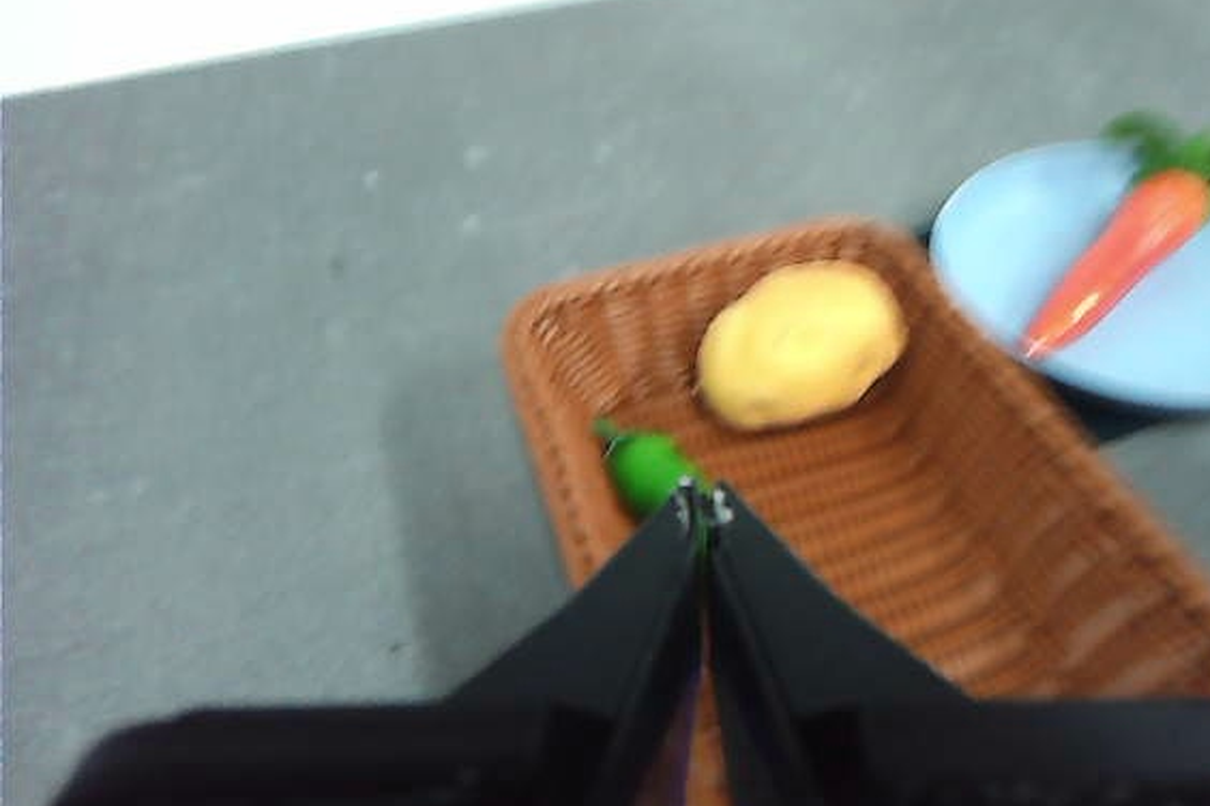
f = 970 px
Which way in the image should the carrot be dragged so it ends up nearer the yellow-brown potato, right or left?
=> Left
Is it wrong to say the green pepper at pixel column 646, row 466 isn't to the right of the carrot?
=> No
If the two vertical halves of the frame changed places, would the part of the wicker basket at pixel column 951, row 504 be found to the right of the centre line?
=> No
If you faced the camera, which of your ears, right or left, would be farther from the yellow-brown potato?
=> Right
